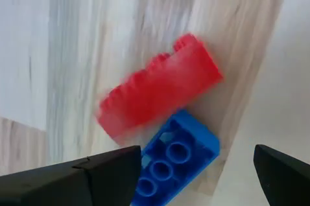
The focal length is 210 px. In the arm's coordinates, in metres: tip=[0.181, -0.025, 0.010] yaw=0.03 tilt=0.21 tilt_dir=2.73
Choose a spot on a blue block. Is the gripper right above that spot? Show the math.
Blue block: at (173, 162)
Going straight down, the gripper lands at: (199, 148)
Offset right in the picture ~ -0.014 m
Offset up in the picture ~ -0.009 m
Picture right, in the arm's axes = (cos(yaw), sin(yaw)) = (cos(0.03), sin(0.03)) = (1.000, 0.030)
Picture up, in the arm's axes = (-sin(yaw), cos(yaw)) = (-0.030, 1.000)
Move = offset right * picture right + offset up * picture up = -0.014 * (1.000, 0.030) + (-0.009) * (-0.030, 1.000) = (-0.014, -0.009) m
New position = tip + move = (0.181, -0.025) + (-0.014, -0.009) = (0.167, -0.034) m
Length of the move = sqrt((-0.014)**2 + (-0.009)**2) = 0.017 m
Lined up (within 0.02 m)? 0.017 < 0.02, so yes
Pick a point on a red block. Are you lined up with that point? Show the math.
Red block: at (160, 87)
Going straight down, the gripper lands at: (199, 148)
Offset right in the picture ~ -0.020 m
Offset up in the picture ~ 0.035 m
Picture right, in the arm's axes = (cos(yaw), sin(yaw)) = (cos(0.03), sin(0.03)) = (1.000, 0.030)
Picture up, in the arm's axes = (-sin(yaw), cos(yaw)) = (-0.030, 1.000)
Move = offset right * picture right + offset up * picture up = -0.020 * (1.000, 0.030) + 0.035 * (-0.030, 1.000) = (-0.021, 0.034) m
New position = tip + move = (0.181, -0.025) + (-0.021, 0.034) = (0.160, 0.009) m
Length of the move = sqrt((-0.021)**2 + 0.034**2) = 0.040 m
Lined up (within 0.02 m)? 0.040 >= 0.02, so no
